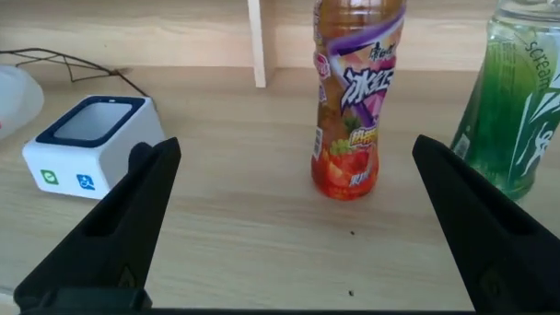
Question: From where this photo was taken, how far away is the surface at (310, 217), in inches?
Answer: About 11.1 inches.

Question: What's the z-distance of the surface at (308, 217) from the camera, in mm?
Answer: About 283 millimetres.

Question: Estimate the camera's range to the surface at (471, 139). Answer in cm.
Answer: About 25.5 centimetres.

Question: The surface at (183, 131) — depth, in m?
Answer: About 0.426 metres.

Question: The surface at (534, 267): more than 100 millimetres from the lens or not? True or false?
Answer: False.

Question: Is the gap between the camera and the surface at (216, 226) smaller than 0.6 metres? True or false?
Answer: True.

